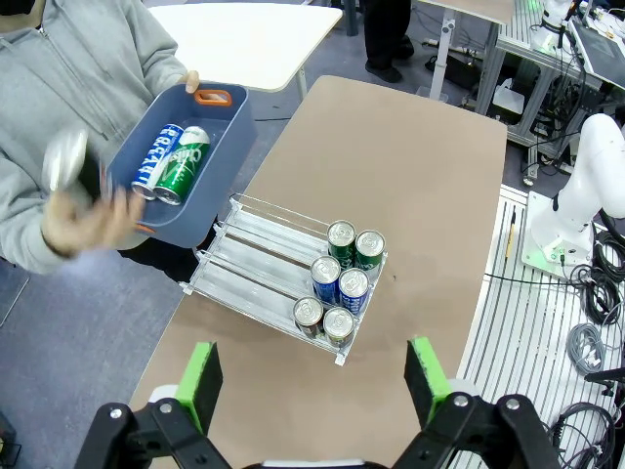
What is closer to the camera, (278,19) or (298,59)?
(298,59)

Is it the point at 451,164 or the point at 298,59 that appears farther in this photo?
the point at 298,59

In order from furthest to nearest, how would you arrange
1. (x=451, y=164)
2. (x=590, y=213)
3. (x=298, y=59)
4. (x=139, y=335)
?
(x=139, y=335) > (x=298, y=59) > (x=451, y=164) > (x=590, y=213)

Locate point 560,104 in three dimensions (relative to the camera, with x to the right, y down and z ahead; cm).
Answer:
(155.1, -84.1, 172.1)

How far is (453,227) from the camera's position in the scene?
76.1 centimetres

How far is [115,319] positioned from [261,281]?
54.34 inches

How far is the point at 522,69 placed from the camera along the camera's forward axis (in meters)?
1.731

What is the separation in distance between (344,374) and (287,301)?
188 mm

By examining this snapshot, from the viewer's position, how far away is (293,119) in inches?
37.36

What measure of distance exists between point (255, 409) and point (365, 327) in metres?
0.273

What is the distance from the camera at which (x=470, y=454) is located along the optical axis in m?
0.627

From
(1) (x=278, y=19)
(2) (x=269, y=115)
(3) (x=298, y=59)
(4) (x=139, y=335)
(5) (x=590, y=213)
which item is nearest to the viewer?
(5) (x=590, y=213)

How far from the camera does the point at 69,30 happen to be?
0.433 m

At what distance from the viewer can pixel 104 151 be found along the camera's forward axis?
1.904ft

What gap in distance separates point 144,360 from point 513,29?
2.534 meters

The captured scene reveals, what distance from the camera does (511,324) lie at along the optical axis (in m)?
0.771

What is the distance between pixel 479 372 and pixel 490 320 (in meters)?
0.134

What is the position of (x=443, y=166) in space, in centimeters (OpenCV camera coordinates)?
(32.8, -17.9, 83.9)

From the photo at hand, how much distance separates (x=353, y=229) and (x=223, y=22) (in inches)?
48.48

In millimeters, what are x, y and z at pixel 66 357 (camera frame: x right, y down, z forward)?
(-1401, 678, 1556)

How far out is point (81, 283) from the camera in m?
1.774

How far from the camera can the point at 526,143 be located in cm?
180.0

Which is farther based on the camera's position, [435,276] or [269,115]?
[269,115]
